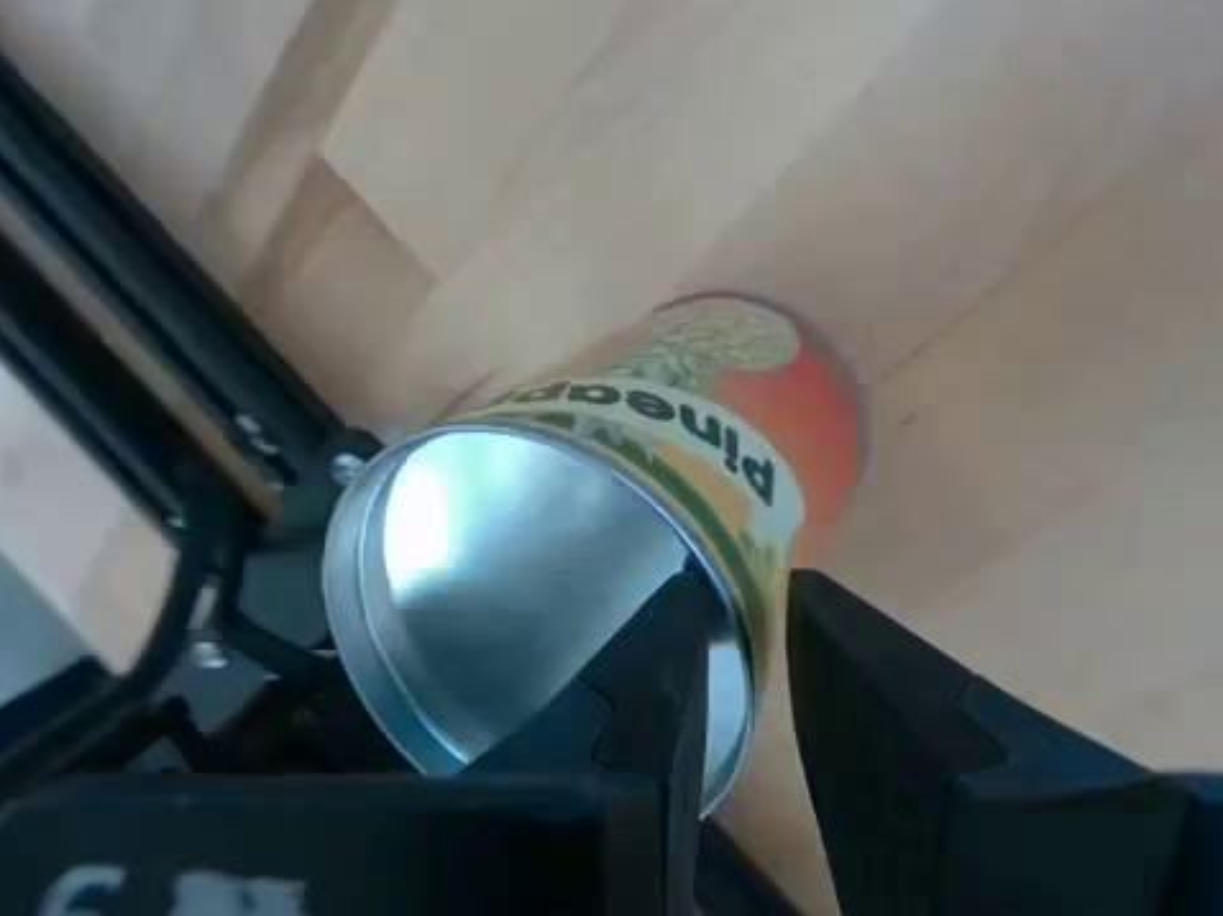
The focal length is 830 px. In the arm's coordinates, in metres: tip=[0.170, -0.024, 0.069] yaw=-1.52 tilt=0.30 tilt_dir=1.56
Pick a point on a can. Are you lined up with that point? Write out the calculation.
Can: at (671, 454)
Spot straight below the gripper: (736, 607)
Gap right in the image ≈ -0.008 m
Gap up in the image ≈ 0.020 m
Image right, in the arm's axes = (cos(yaw), sin(yaw)) = (cos(-1.52), sin(-1.52)) = (0.051, -0.999)
Image up, in the arm's axes = (-sin(yaw), cos(yaw)) = (0.999, 0.051)
Move = gap right · image right + gap up · image up = -0.008 · (0.051, -0.999) + 0.020 · (0.999, 0.051) = (0.020, 0.009) m
New position = tip + move = (0.170, -0.024) + (0.020, 0.009) = (0.190, -0.015) m
Length of the move = √(0.020² + 0.009²) = 0.022 m
Lined up (within 0.02 m)? 0.022 ≥ 0.02, so no
